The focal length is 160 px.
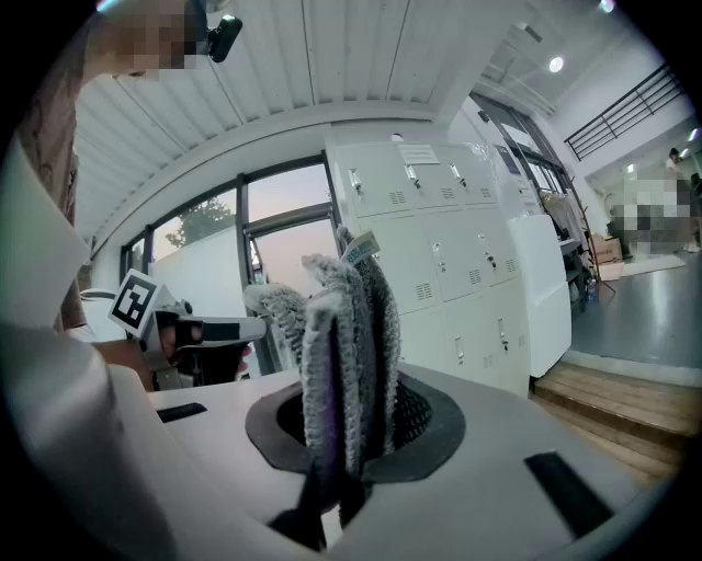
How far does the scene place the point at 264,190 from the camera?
1475 millimetres

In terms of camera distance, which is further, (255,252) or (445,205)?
(255,252)

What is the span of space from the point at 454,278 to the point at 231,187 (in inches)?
86.19

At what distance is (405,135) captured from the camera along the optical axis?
4.154 feet

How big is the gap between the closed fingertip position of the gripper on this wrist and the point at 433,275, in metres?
0.663

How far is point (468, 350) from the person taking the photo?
25.33 inches

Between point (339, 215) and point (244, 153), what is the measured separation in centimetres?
121.1

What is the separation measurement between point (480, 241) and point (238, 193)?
6.717 feet

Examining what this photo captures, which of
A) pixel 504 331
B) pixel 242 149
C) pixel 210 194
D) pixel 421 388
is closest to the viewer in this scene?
pixel 421 388

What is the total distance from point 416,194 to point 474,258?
41.0cm

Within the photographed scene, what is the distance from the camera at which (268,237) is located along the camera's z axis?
1408 millimetres

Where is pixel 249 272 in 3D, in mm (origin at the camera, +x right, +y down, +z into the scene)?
(-930, -56, 1302)

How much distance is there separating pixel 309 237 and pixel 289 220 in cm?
23.3

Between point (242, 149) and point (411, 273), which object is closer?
point (411, 273)

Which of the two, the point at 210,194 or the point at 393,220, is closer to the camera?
the point at 393,220

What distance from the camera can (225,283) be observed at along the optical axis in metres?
1.361

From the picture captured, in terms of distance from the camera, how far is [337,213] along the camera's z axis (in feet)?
4.464

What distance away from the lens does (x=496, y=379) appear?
62.8cm

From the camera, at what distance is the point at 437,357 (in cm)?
63.5

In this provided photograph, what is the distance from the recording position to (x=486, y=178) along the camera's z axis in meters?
0.750

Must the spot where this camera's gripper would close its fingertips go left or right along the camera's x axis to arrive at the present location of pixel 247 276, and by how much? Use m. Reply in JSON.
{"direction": "left", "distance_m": 0.923}

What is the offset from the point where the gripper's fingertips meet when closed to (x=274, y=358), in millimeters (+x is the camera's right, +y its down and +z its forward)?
(-711, 657, 1189)

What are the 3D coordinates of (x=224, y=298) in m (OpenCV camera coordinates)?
(-1.271, 0.193, 1.349)

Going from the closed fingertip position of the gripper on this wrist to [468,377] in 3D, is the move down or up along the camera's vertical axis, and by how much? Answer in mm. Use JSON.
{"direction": "down", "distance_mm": 418}

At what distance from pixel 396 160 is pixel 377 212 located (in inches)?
13.07

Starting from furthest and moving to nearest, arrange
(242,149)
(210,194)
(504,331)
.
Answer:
(210,194) → (242,149) → (504,331)

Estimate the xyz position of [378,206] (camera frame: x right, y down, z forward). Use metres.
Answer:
(0.101, -0.319, 0.694)
